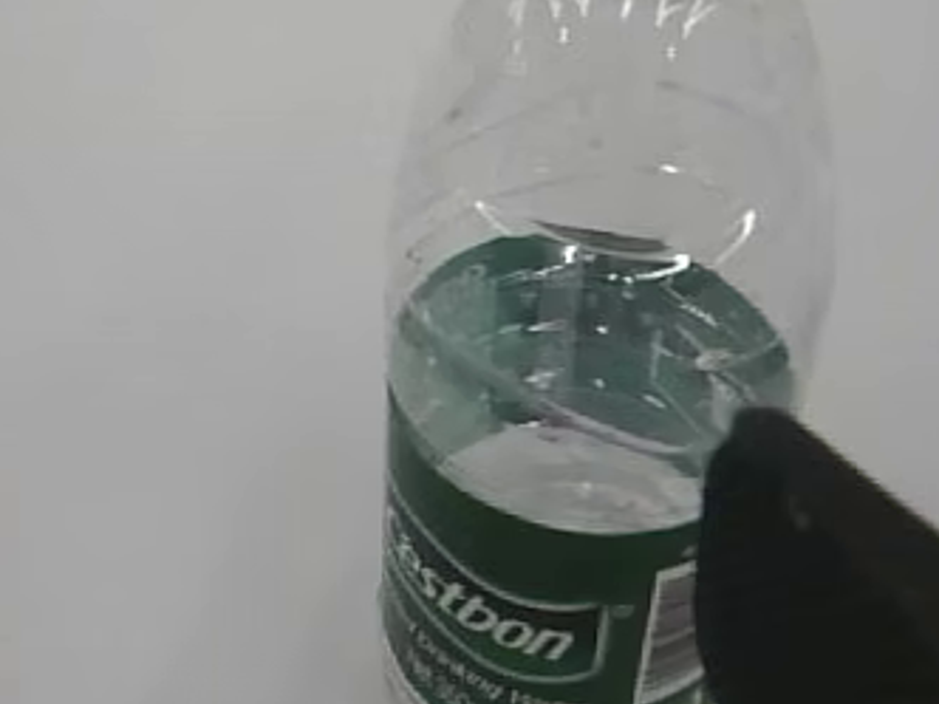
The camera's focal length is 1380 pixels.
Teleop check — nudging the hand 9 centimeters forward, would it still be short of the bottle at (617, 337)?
nope

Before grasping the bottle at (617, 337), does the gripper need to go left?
nope

